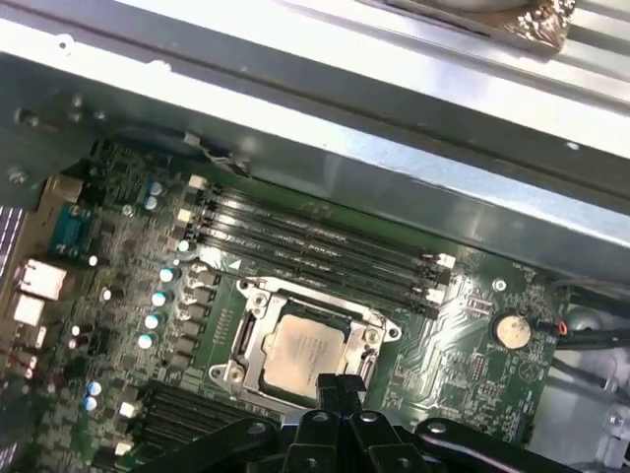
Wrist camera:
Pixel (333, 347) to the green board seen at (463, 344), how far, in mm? 81
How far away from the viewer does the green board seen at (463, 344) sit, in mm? 239
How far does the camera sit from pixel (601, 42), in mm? 262
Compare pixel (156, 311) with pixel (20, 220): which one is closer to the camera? pixel (20, 220)
